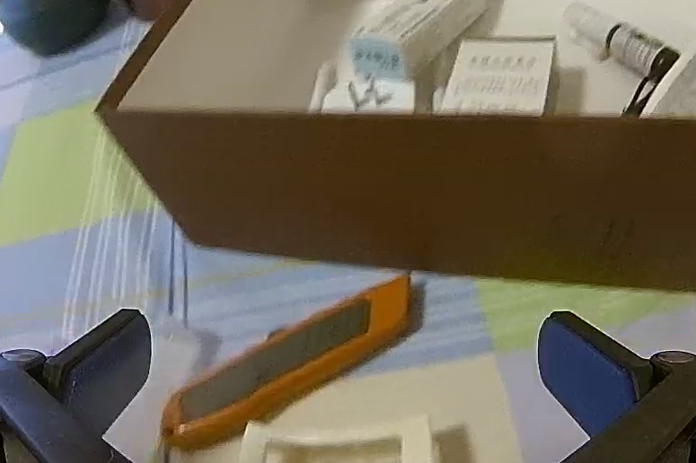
1. If a card slides sideways across the lens and the knife at (293,360) is still visible after the dropper bottle at (616,37) is hidden, which side did the card come from, left or right?
right
2. Imagine a barrier running down the left edge of the frame. Which would be nearer to it sideways, the dropper bottle at (616,37) or the knife at (293,360)?
the knife
